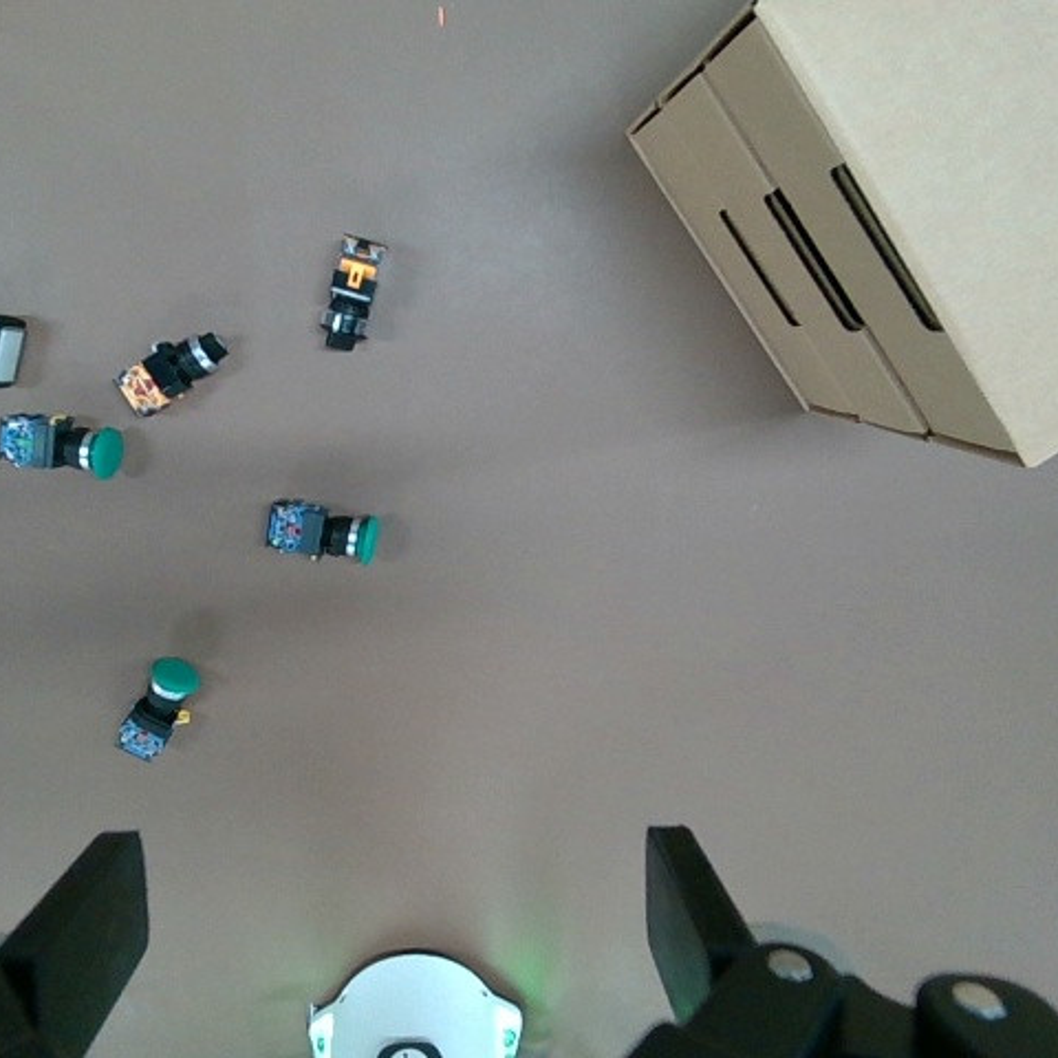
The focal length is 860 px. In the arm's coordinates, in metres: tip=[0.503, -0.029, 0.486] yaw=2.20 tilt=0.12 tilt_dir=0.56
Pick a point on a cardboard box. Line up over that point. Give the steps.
Cardboard box: at (911, 181)
Going straight down, the gripper lands at: (436, 459)
Gap right in the image ≈ 0.208 m
Gap up in the image ≈ 0.157 m
Image right, in the arm's axes = (cos(yaw), sin(yaw)) = (cos(2.20), sin(2.20)) = (-0.589, 0.808)
Image up, in the arm's axes = (-sin(yaw), cos(yaw)) = (-0.808, -0.589)
Move = gap right × image right + gap up × image up = 0.208 × (-0.589, 0.808) + 0.157 × (-0.808, -0.589) = (-0.249, 0.076) m
Goal = tip + move = (0.503, -0.029) + (-0.249, 0.076) = (0.254, 0.047) m
Length of the move = √((-0.249)² + 0.076²) = 0.260 m
Already lined up (within 0.02 m)? 0.260 ≥ 0.02, so no
